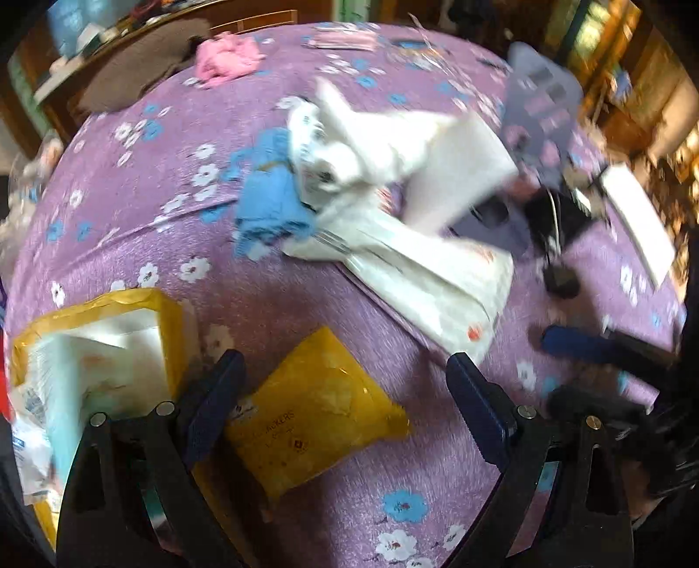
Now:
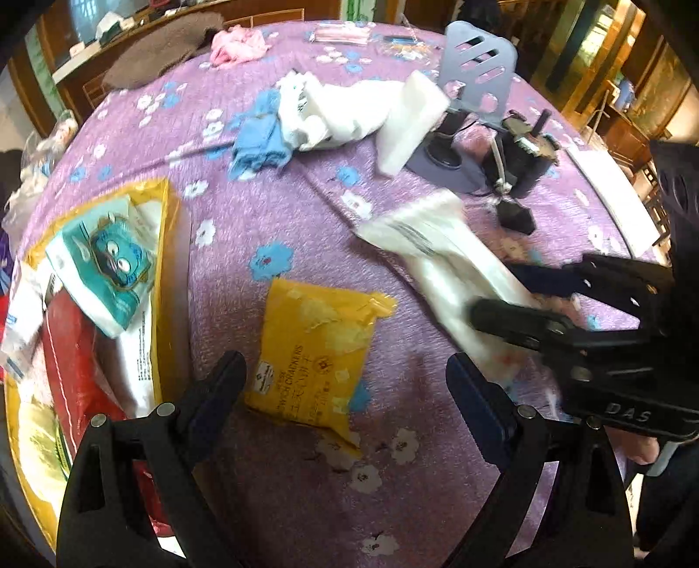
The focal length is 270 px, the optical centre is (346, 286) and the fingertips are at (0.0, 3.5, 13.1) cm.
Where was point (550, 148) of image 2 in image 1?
[598, 196]
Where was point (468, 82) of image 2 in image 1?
[531, 129]
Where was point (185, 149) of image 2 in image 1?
[173, 211]
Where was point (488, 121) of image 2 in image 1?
[548, 178]
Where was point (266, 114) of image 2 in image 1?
[274, 165]
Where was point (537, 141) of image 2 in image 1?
[591, 195]
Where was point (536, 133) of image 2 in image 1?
[590, 186]
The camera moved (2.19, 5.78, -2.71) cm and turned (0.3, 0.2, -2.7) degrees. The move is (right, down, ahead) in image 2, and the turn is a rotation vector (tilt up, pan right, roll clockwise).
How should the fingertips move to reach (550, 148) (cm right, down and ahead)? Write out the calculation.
In image 1: (598, 196)
Lens distortion: too large to triangulate
Estimated depth ≈ 14.9 cm
Right of the camera ≈ 16.4 cm
Down from the camera ≈ -11.1 cm
From the fingertips = (right, down, depth) - fingertips = (16.4, -11.1, 14.9) - (0.0, 3.5, 13.1) = (16.4, -14.6, 1.8) cm
Between the fingers? no
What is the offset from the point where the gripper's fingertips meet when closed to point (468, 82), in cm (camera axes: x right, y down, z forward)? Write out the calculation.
In image 1: (531, 129)
Lens distortion: too large to triangulate
Estimated depth ≈ 13.1 cm
Right of the camera ≈ 8.4 cm
Down from the camera ≈ -14.0 cm
From the fingertips = (right, down, depth) - fingertips = (8.4, -14.0, 13.1) - (0.0, 3.5, 13.1) = (8.4, -17.5, 0.0) cm
Between the fingers? no
